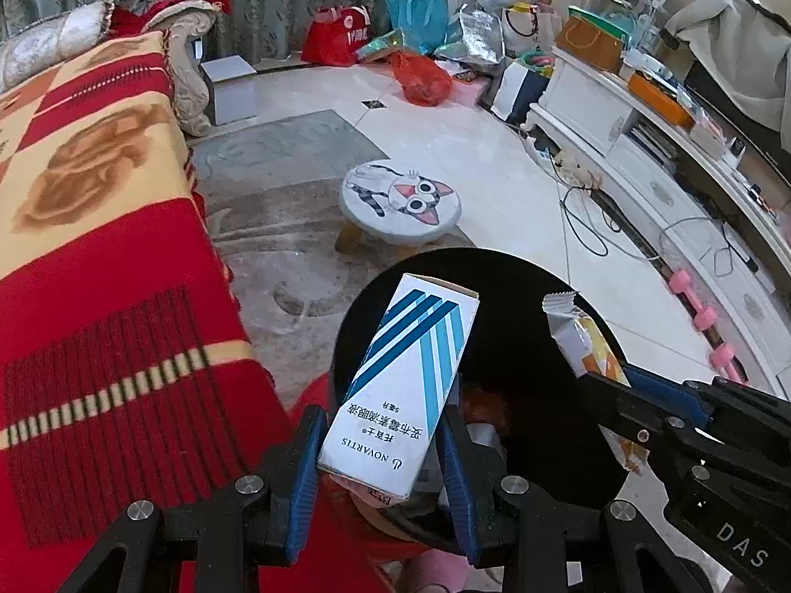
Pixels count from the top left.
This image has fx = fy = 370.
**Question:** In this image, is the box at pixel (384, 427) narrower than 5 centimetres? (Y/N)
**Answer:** Y

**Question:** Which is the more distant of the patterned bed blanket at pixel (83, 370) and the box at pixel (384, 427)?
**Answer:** patterned bed blanket

